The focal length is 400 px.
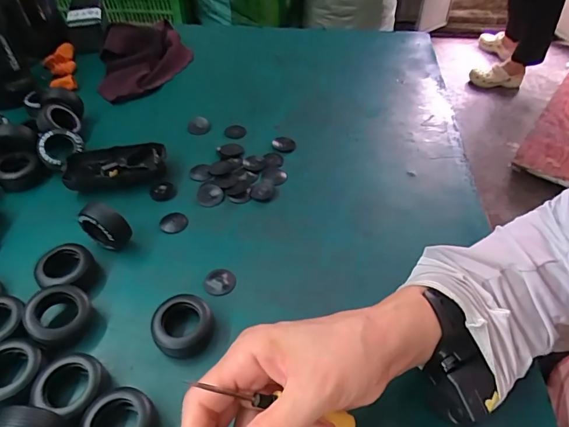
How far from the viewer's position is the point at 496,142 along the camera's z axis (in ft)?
4.851

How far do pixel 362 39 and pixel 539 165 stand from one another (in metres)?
0.958

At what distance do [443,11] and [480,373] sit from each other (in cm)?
187.3

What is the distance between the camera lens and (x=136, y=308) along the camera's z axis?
35.8 cm

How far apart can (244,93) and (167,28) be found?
6.76 inches

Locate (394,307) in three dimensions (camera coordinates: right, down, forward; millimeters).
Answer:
(71, 60, 258)

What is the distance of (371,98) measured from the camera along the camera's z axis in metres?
0.576

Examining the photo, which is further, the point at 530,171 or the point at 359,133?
the point at 530,171

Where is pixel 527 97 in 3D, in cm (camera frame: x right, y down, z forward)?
(95.8, -45.5, 159.2)

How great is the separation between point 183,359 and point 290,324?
133mm

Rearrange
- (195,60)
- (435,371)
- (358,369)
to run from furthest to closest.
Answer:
(195,60)
(435,371)
(358,369)

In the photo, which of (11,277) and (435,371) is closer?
(435,371)

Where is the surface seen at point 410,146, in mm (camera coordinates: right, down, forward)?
(157, -83, 506)

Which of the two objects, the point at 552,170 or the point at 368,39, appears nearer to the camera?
the point at 368,39

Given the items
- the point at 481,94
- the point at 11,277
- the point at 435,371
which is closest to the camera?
the point at 435,371

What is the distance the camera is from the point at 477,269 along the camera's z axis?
294 millimetres

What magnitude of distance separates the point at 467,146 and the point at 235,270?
1.358 m

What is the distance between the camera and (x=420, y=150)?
0.501 meters

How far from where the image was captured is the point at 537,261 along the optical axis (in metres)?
0.306

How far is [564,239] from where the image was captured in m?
0.312

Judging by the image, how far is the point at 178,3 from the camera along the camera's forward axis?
55.37 inches

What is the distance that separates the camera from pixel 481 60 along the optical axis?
5.510 feet

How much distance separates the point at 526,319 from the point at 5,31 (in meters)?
0.666
